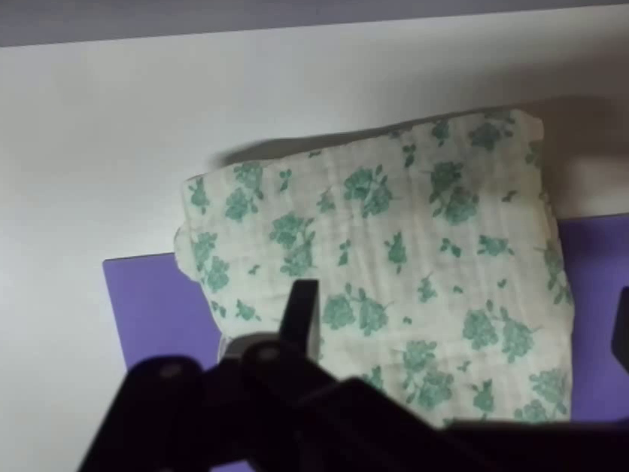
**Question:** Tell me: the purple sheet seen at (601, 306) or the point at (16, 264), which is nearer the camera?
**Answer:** The purple sheet seen at (601, 306)

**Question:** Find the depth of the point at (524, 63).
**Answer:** Approximately 9.0in

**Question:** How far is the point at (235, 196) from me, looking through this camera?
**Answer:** Approximately 9.5in

